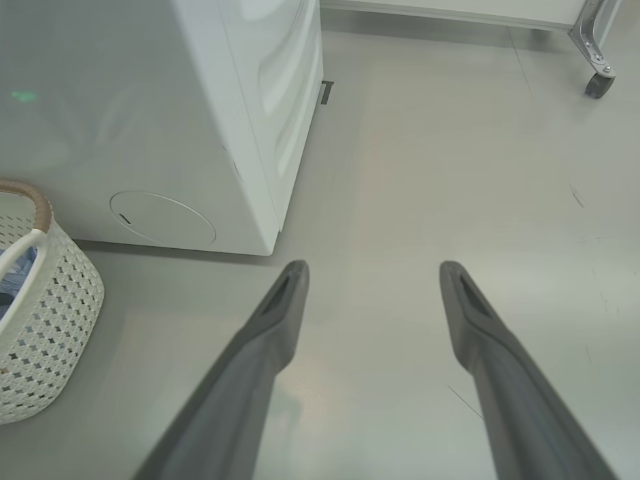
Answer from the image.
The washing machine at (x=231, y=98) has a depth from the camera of 0.295 m.
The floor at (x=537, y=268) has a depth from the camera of 0.443 m.
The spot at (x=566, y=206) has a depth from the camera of 0.509 m.
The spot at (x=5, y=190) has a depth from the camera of 0.370 m.
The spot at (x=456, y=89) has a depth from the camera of 0.728 m.
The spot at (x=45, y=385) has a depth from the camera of 0.347 m.
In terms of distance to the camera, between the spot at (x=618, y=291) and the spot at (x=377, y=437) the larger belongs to the spot at (x=618, y=291).
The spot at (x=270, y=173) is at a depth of 0.412 m.
